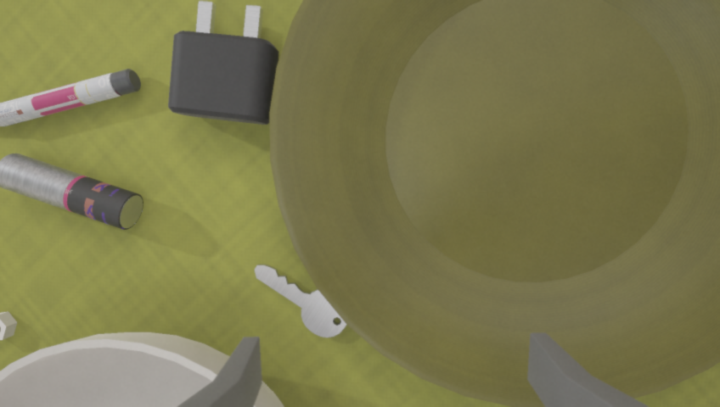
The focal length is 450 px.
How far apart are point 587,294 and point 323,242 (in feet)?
0.384

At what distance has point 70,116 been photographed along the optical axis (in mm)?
225

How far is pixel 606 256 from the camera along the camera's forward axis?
19.7cm

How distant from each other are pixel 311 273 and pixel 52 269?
0.471 ft

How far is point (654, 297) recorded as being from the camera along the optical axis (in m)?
0.189

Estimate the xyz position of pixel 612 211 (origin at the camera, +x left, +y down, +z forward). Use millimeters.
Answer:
(-110, 4, 196)

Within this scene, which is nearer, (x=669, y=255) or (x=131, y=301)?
(x=669, y=255)

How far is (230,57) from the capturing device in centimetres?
19.1

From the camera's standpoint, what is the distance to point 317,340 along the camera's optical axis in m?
0.219

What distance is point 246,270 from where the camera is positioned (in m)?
0.220

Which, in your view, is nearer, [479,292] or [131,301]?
[479,292]

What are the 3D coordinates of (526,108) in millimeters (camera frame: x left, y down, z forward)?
(-73, -41, 197)

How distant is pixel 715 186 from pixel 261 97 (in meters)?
0.193

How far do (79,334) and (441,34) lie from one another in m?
0.232

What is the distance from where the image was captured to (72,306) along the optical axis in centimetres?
23.2

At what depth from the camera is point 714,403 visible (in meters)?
0.201
